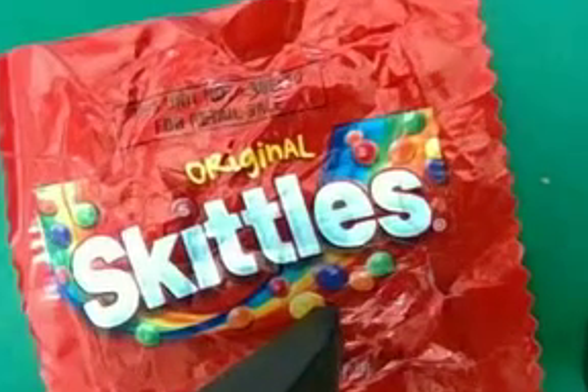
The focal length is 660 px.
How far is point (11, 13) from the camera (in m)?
0.116
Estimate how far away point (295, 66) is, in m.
0.103
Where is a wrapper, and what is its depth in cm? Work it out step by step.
Position in the image: (256, 156)
Edges: (15, 262), (510, 179)
Size in pixels = sqrt((510 - 15)^2 + (262 - 179)^2) = 502 px
Physical size: about 8.4 cm
Distance = focal length * physical size / size in pixels = 660 * 8.4 / 502 = 11.0 cm
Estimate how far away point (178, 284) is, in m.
0.105
